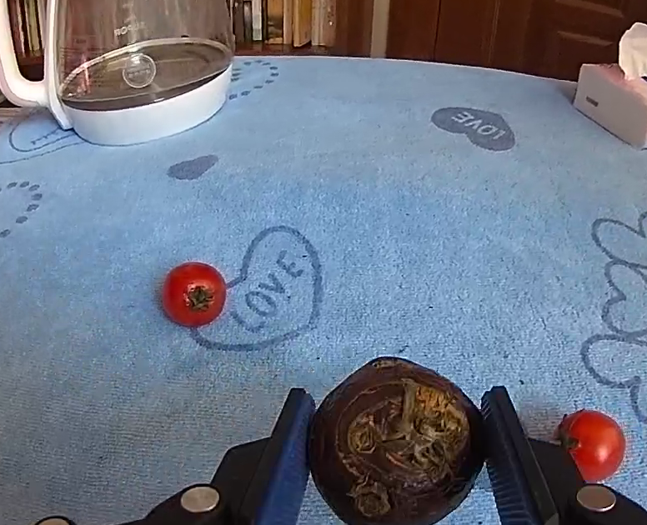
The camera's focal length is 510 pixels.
Question: I need the actual distance from the spot at 632,266 to the spot at 620,232, not the on-screen one.
Answer: About 3.3 centimeters apart.

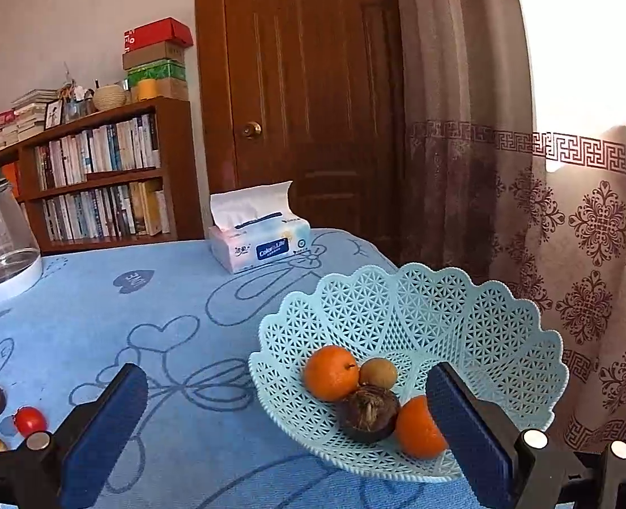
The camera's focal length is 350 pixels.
Question: I need the actual distance from the spot at 107,406 to the spot at 80,97, not the on-screen one.
Answer: About 154.2 centimeters apart.

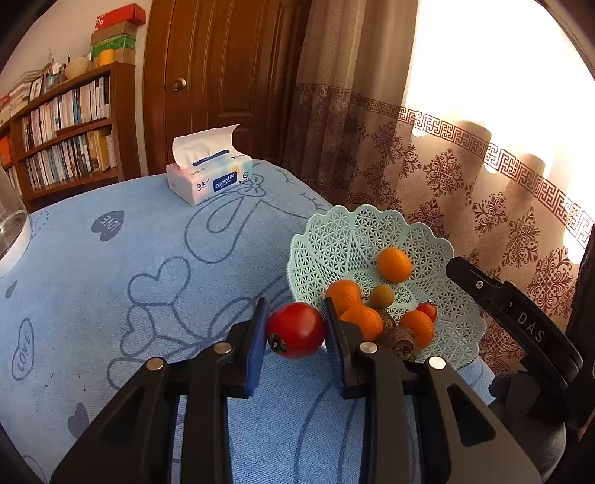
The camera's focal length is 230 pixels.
Question: I need the actual distance from the spot at 141,299 to the spot at 220,326, not the on-screen one.
Answer: About 9.1 centimeters apart.

